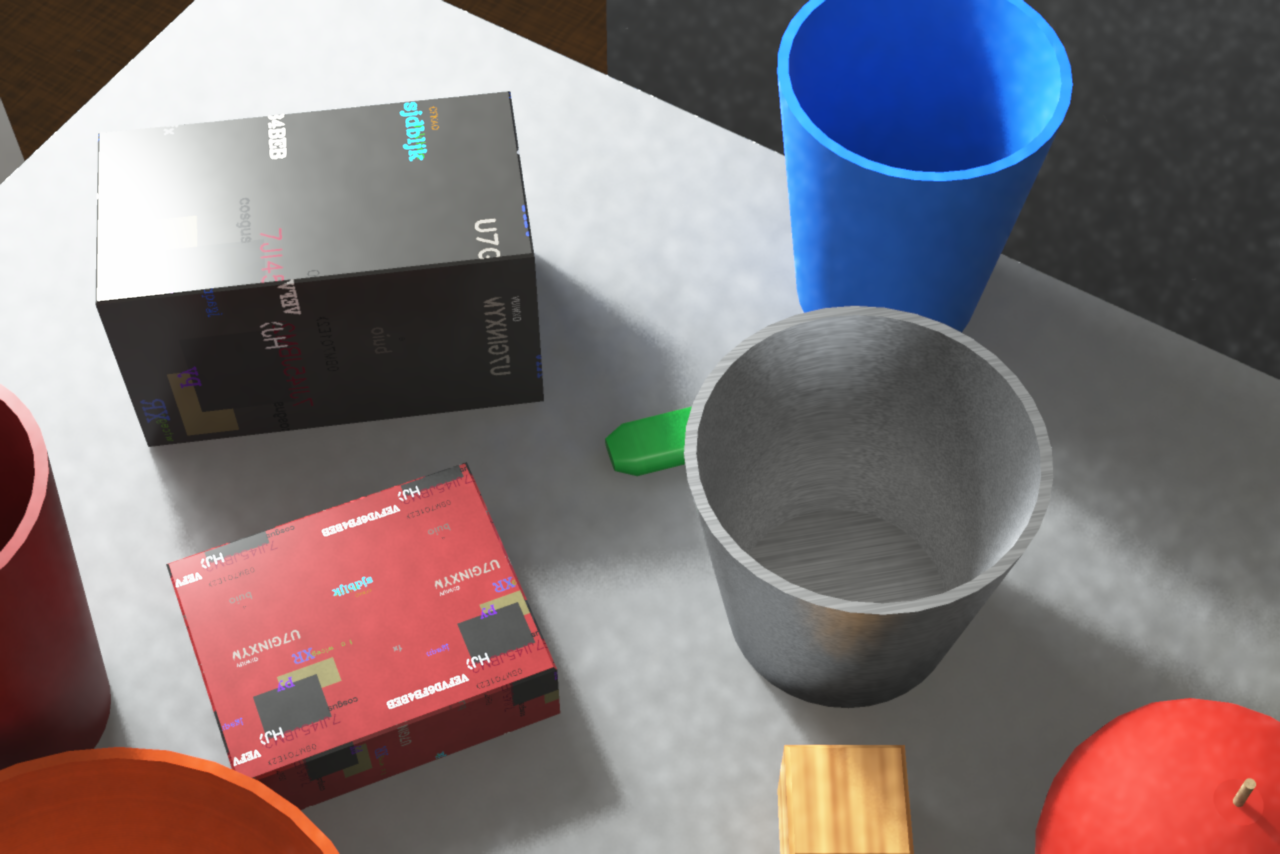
How far does the camera sit from the cup at (x=862, y=495)? -> 55.9 cm.
The box at (x=365, y=639) to the cup at (x=862, y=495), how far? -> 14.8 cm.
How far is the box at (x=365, y=639) from where the picture was taken? -> 51.4 cm.
What's the camera's distance to the spot at (x=308, y=849)? -> 46.9 cm.
Camera distance of the spot at (x=863, y=794)? -> 48.7 cm.
Which is farther from the spot the photo was taken from, the spot at (x=91, y=163) or the spot at (x=736, y=503)? -> The spot at (x=91, y=163).
